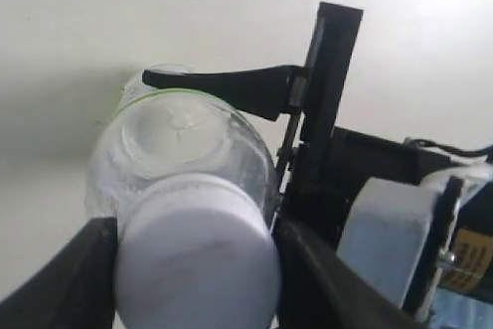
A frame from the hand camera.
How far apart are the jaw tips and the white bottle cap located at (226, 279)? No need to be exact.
3cm
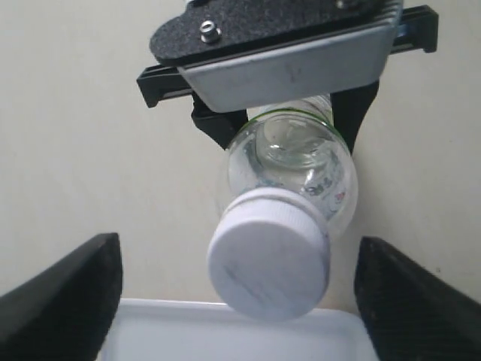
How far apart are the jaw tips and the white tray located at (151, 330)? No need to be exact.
31cm
